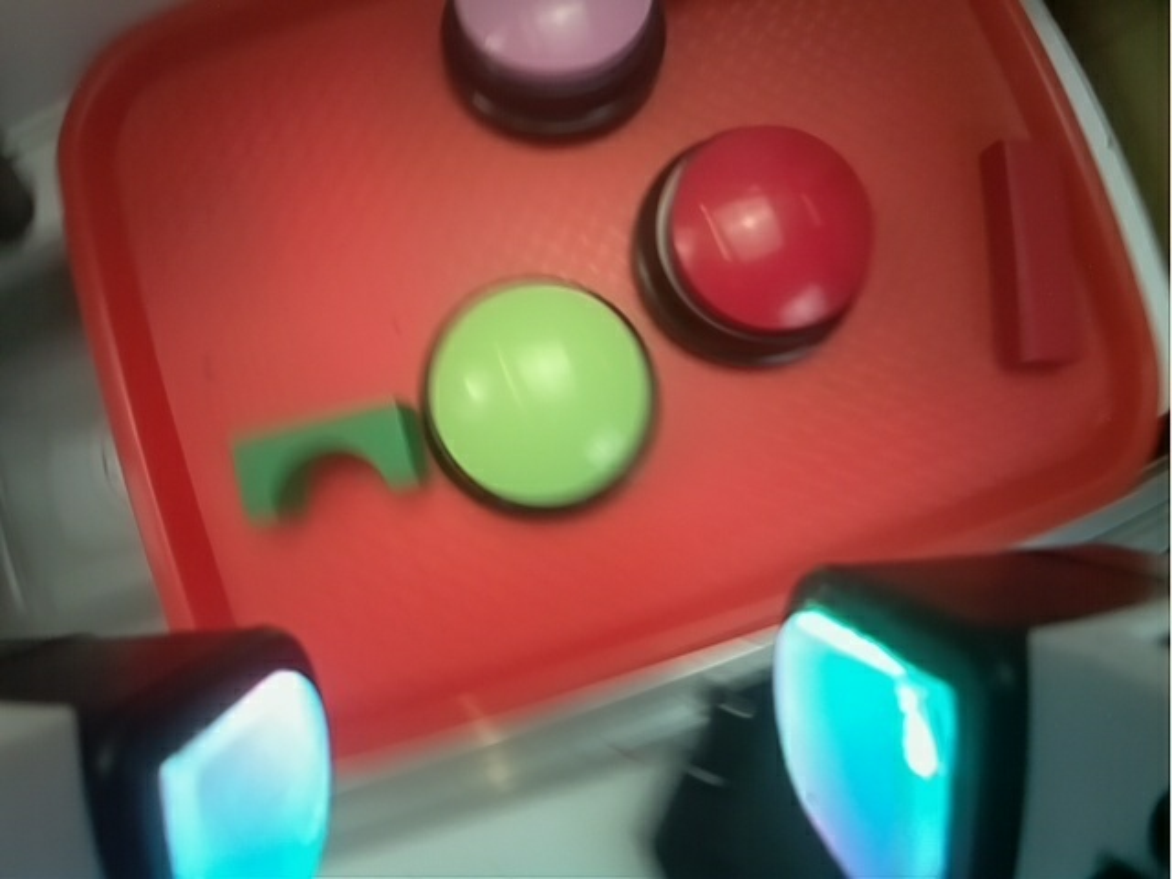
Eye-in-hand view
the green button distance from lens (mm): 198
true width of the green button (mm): 74
